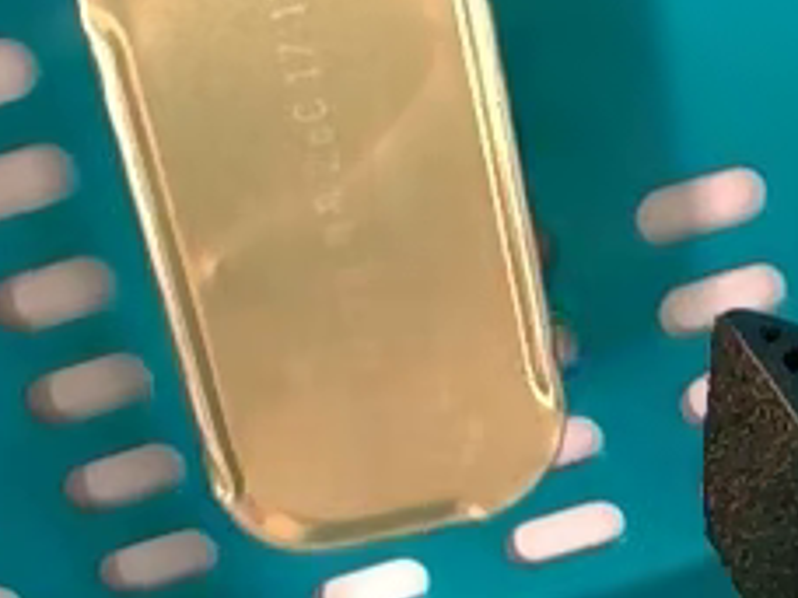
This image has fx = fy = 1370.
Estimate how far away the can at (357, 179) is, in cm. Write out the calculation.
Real size ≈ 4.8 cm
Edges: (142, 234), (515, 140)
Apparent size = sqrt((515 - 142)^2 + (234 - 140)^2) = 385 px
Distance from the camera = focal length * real size / apparent size = 1370 * 4.8 / 385 = 17.1 cm
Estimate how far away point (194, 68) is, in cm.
16.3
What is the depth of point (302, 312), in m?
0.174
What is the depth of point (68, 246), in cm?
22.2
